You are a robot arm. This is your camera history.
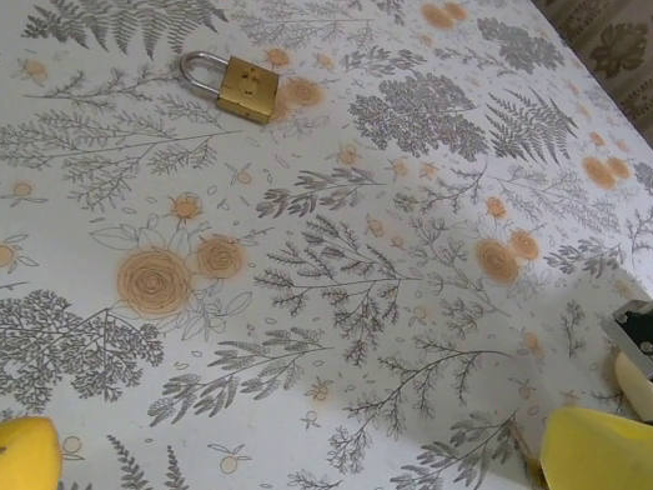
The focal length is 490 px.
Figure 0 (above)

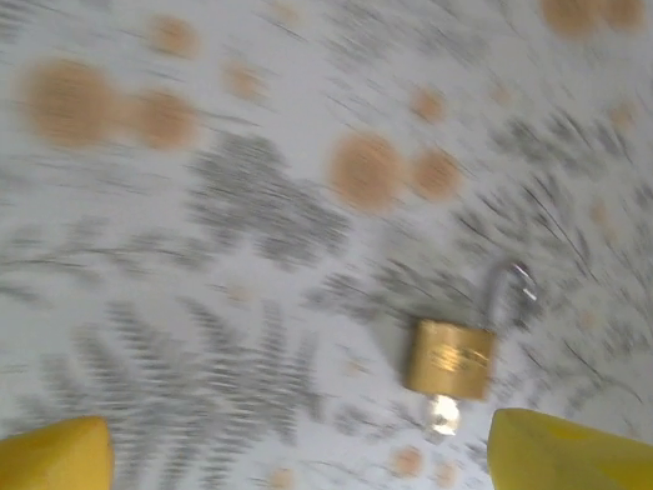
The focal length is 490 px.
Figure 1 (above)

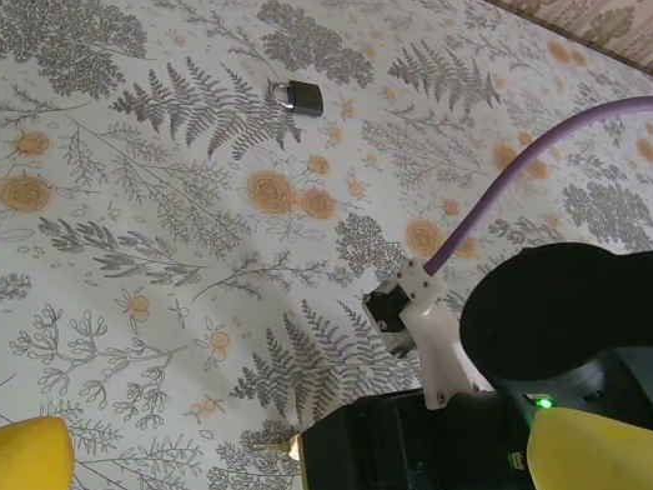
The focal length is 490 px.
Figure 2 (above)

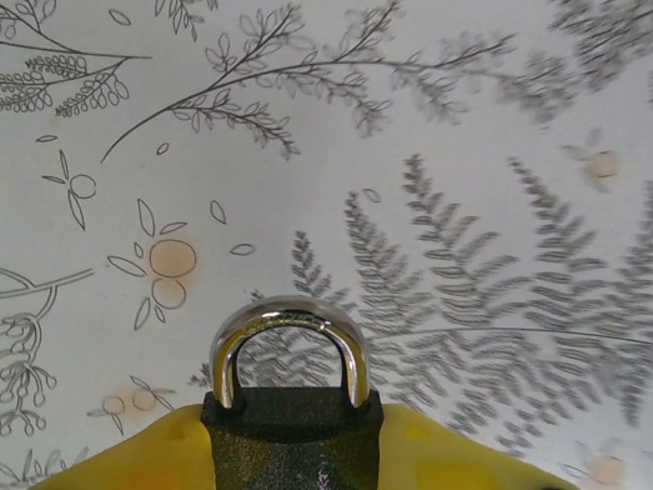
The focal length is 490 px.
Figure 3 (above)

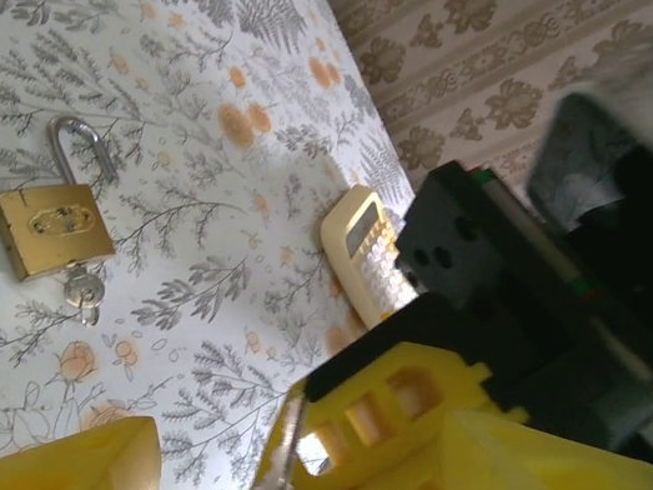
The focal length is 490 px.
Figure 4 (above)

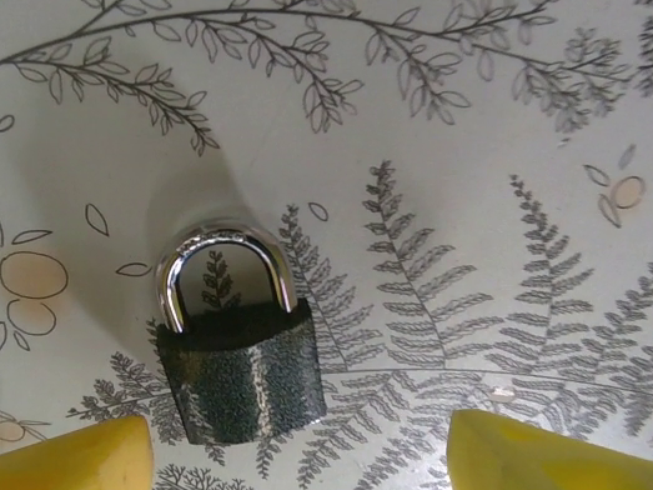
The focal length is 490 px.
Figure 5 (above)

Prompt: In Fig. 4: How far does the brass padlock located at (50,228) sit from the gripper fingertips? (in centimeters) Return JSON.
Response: {"estimate_cm": 17.7}

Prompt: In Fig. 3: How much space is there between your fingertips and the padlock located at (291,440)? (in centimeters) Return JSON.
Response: {"estimate_cm": 1.6}

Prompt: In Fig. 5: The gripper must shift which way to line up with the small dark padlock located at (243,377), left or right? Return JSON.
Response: {"estimate": "left"}

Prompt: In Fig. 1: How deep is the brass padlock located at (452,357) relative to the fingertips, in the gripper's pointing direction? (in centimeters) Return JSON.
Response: {"estimate_cm": 14.2}

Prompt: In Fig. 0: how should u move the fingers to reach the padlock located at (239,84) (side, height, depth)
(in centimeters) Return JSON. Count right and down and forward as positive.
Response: {"right_cm": -4.0, "down_cm": -3.3, "forward_cm": 29.6}

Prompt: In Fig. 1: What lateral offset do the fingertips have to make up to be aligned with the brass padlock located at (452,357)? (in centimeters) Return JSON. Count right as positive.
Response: {"right_cm": 8.4}

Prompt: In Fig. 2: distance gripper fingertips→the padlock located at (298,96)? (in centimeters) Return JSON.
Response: {"estimate_cm": 38.1}

